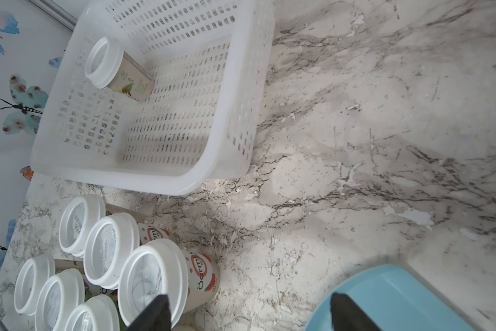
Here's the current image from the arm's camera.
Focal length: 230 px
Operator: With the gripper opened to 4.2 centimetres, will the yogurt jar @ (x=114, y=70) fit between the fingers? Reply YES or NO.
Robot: NO
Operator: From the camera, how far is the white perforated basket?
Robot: 33.5 centimetres
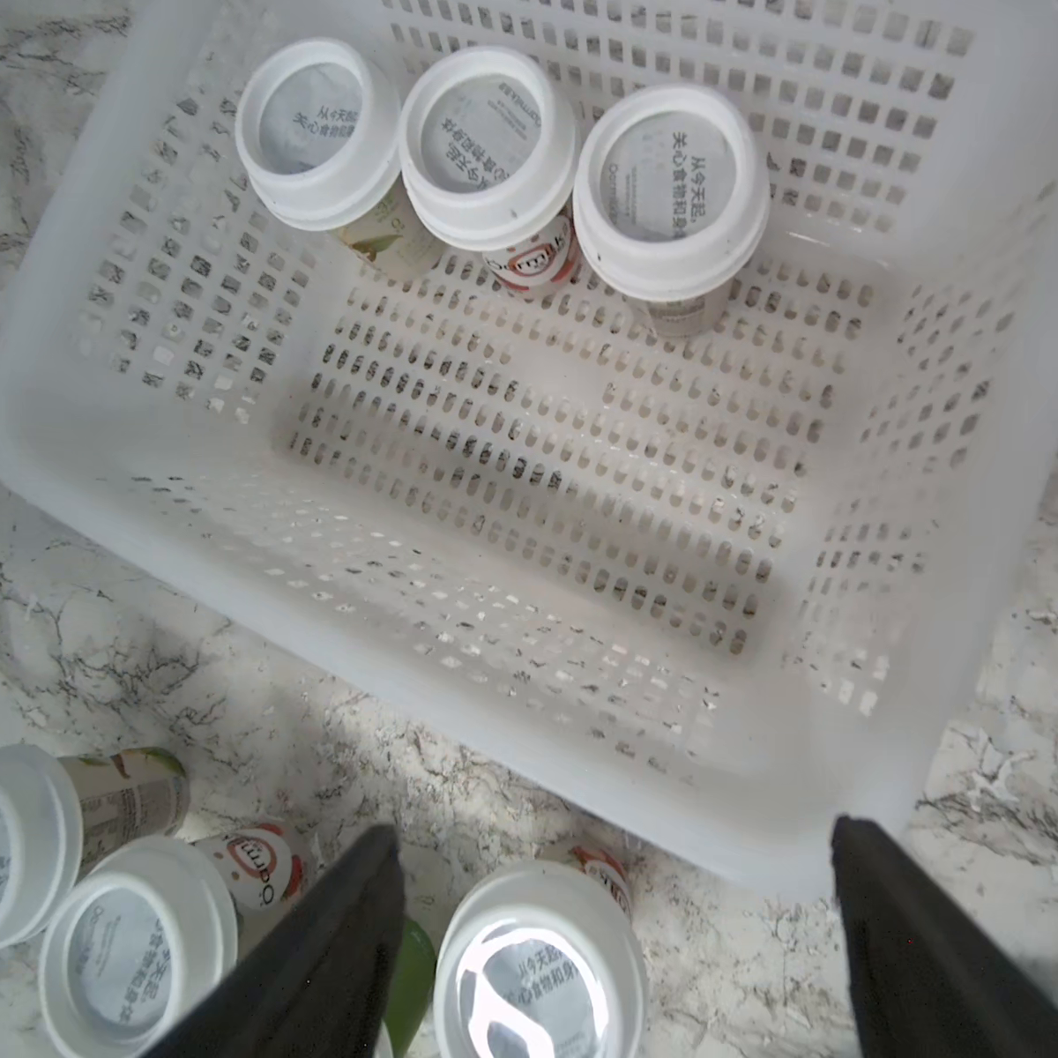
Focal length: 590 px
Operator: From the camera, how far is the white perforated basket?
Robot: 27.8 centimetres
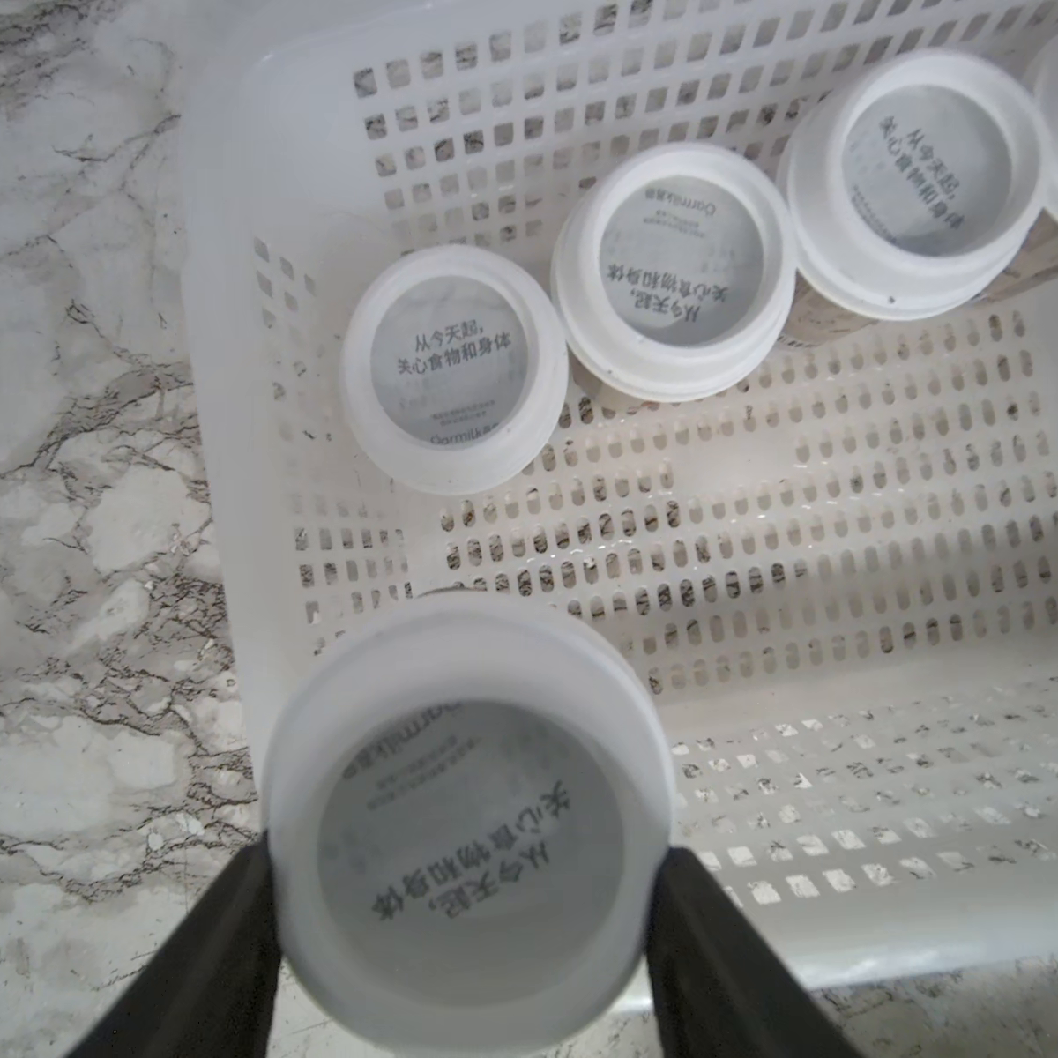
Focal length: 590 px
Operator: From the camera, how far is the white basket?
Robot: 24.5 centimetres
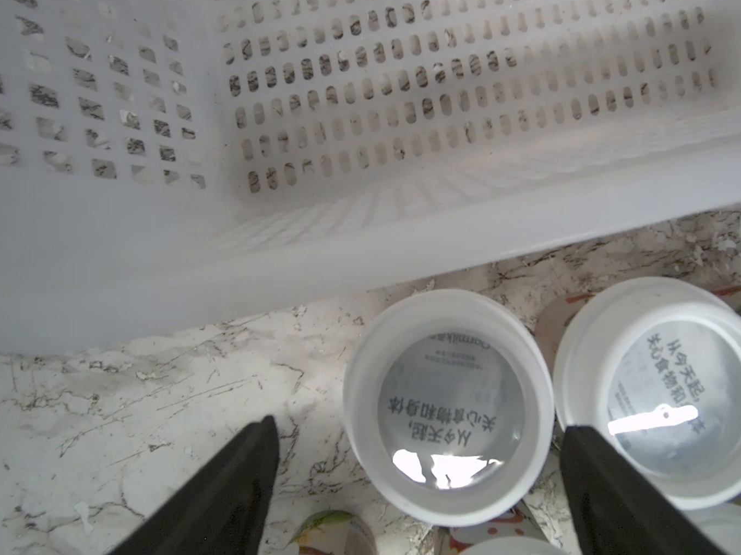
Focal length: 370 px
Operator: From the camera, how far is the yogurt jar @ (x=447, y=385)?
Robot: 12.5 centimetres
